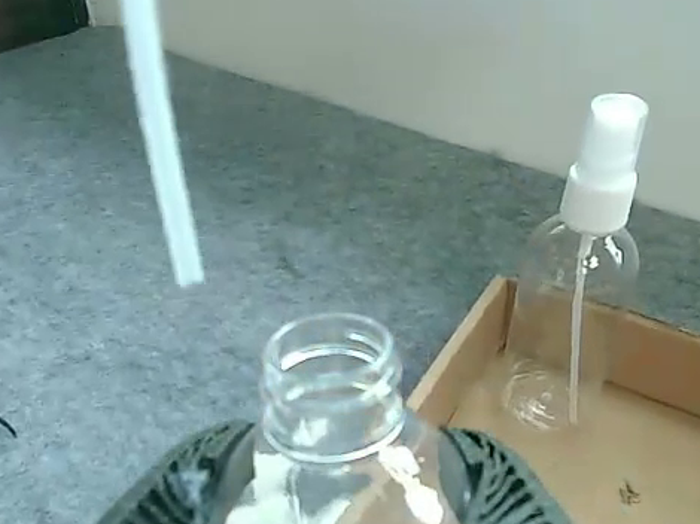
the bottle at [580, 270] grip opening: 4 cm
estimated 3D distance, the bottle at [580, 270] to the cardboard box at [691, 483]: 11 cm
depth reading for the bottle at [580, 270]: 24 cm
